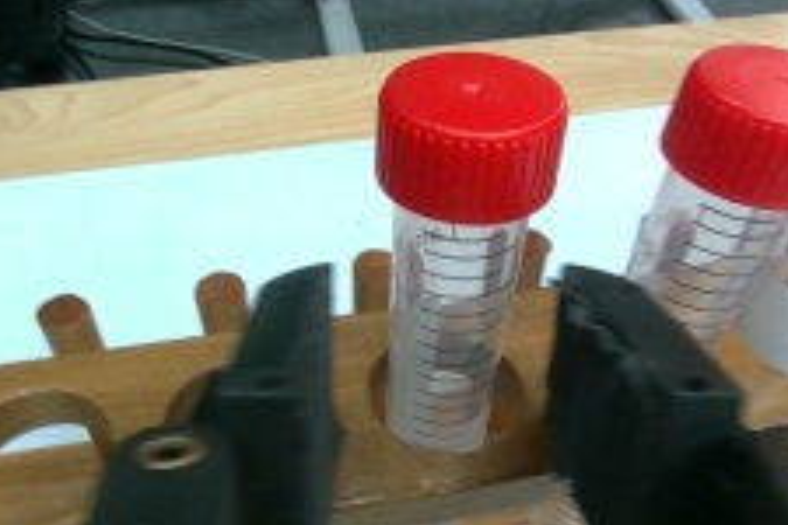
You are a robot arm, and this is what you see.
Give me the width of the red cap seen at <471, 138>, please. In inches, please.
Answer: 0.8 inches.
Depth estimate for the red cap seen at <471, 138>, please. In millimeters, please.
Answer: 77 millimeters.
